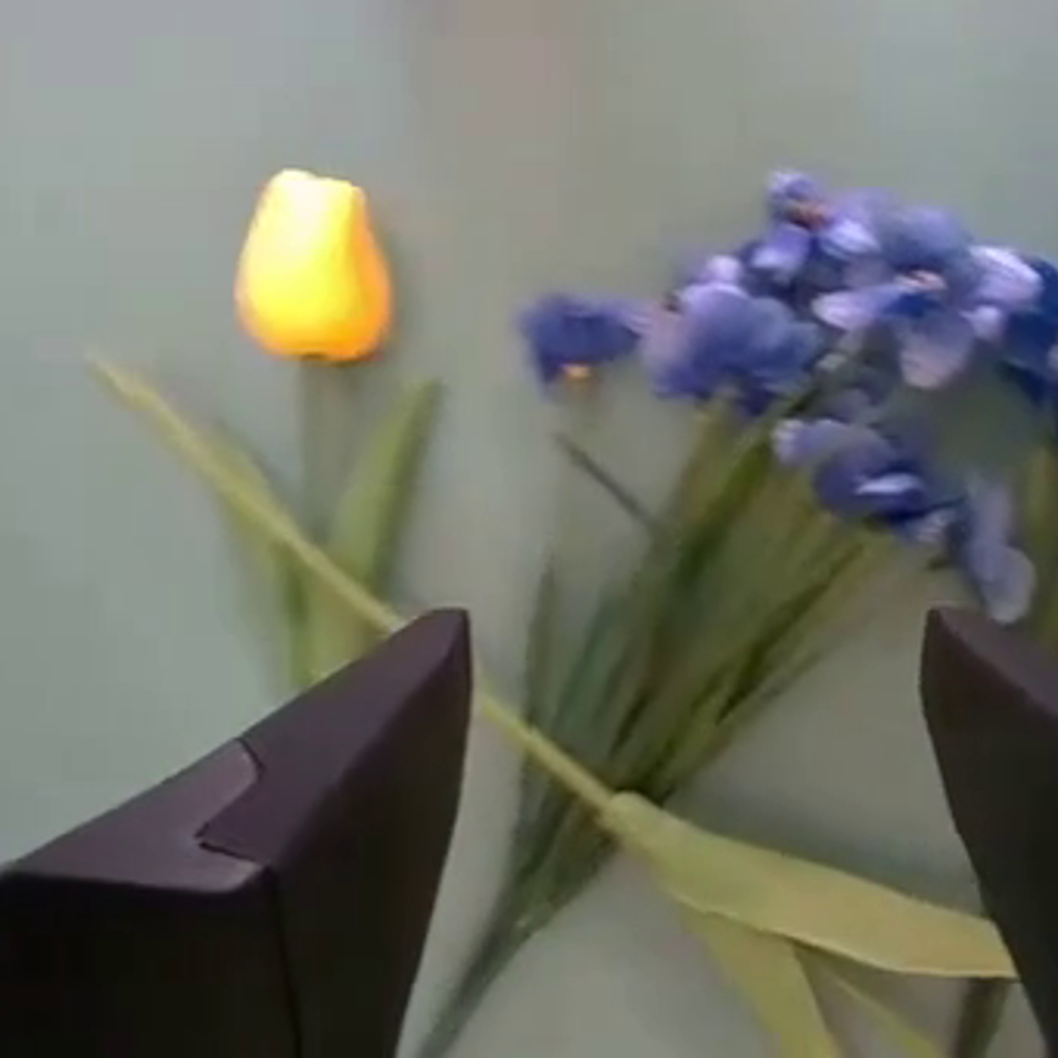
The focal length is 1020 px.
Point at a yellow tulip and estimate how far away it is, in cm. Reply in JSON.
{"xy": [309, 262], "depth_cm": 23.9}
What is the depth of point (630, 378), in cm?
25.9
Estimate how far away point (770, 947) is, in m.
0.240
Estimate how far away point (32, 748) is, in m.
0.281
